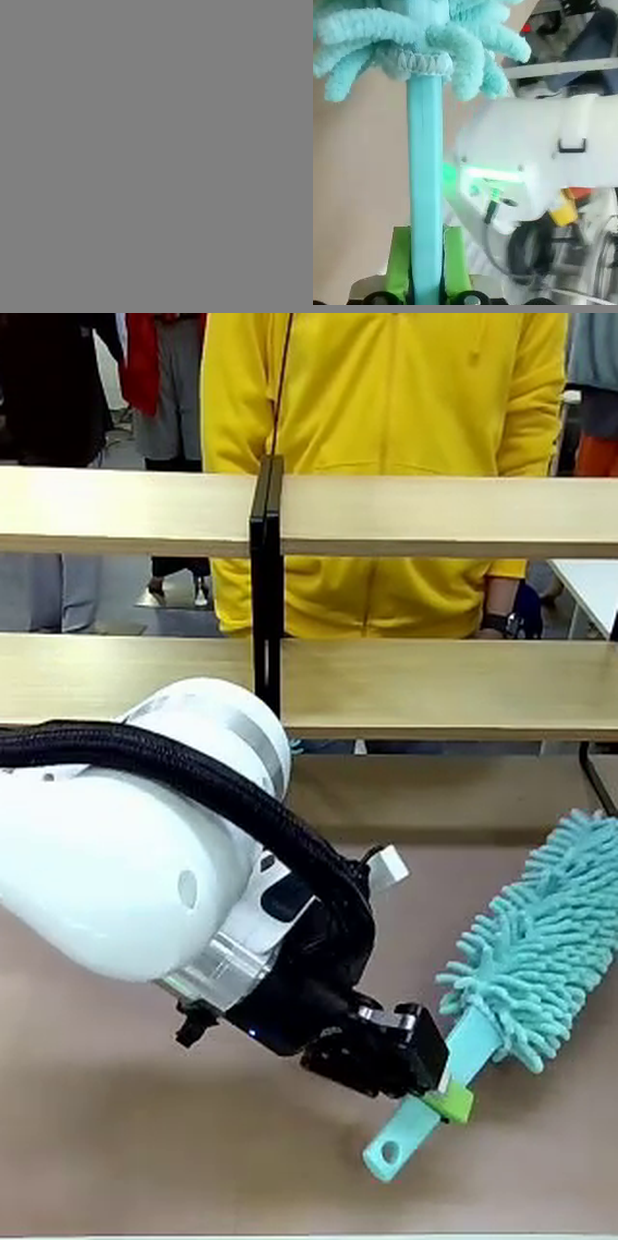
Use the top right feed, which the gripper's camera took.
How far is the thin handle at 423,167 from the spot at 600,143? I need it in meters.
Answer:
0.325m
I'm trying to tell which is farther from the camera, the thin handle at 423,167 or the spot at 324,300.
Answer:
the spot at 324,300
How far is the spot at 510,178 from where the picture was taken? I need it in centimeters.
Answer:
46.0cm
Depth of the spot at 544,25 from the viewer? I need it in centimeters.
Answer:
167.3cm
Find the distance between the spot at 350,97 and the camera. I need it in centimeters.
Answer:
20.2cm
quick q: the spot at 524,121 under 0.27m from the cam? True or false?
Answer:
false
